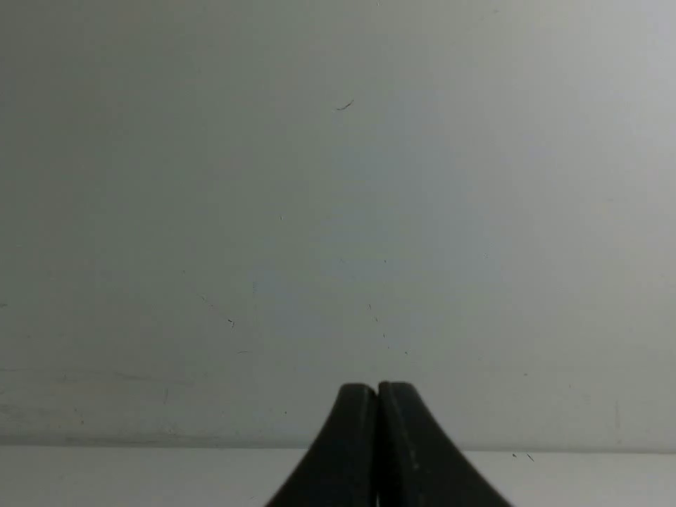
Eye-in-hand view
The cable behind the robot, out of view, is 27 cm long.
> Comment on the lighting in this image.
The lighting is dim and uneven, with the left side darker than the right.
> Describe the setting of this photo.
It shows a plain, pale, scuffed wall-like surface with a lighter strip along the bottom.
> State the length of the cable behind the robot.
The cable behind the robot is 27 cm long.
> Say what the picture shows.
Two dark gripper fingers meet at the bottom of the view in front of a mostly bare, pale grey surface with small dark scuffs and scratches.
> please estimate depth for the wall at (343, 210)
785 millimetres
> Any idea how far the surface at (101, 231) is from the wall at (343, 210)?
324 millimetres
> How far from the camera would you say the surface at (393, 453) is?
91 millimetres
